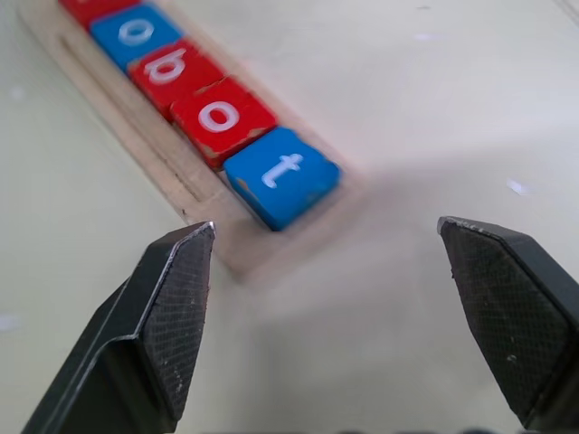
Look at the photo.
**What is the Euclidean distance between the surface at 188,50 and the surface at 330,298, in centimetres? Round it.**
12 cm

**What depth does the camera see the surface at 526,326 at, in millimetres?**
66 mm

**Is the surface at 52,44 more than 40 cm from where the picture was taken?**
nope

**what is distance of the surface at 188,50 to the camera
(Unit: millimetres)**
148 mm

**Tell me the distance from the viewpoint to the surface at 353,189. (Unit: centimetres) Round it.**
14 cm

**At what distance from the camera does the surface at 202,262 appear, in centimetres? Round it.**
9 cm

